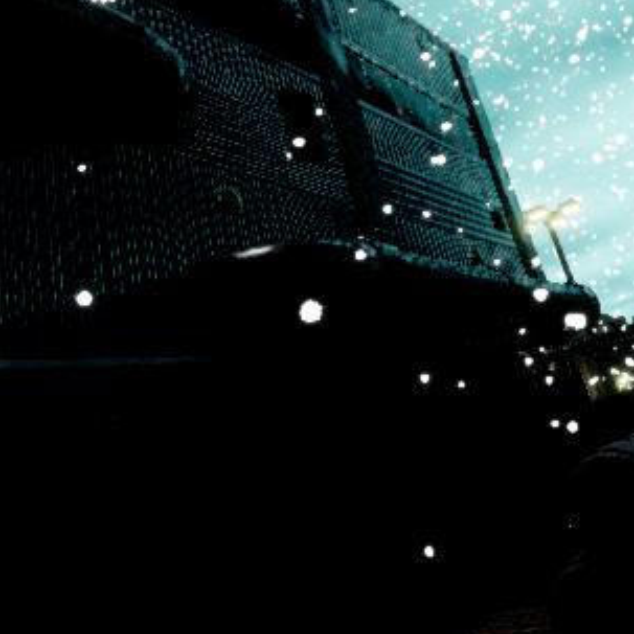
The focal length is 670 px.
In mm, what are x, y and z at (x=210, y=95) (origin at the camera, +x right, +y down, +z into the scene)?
(-1719, -3607, 10479)

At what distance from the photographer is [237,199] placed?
992cm

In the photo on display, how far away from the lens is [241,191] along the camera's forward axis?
407 inches

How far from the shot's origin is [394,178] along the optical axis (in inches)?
569

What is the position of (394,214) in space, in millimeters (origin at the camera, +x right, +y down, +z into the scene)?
(1638, -2233, 13893)

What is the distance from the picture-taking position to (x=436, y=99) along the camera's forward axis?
59.9 feet

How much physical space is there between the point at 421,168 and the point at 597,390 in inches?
1076

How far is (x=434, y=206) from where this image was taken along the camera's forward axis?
15562 mm

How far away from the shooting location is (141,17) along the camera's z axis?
9801 millimetres

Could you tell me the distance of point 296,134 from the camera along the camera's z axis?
11688 mm

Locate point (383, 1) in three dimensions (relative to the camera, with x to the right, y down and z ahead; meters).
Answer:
(1.82, -8.79, 17.22)

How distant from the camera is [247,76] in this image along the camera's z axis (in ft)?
37.5

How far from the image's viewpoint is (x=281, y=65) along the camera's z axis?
12.4 m
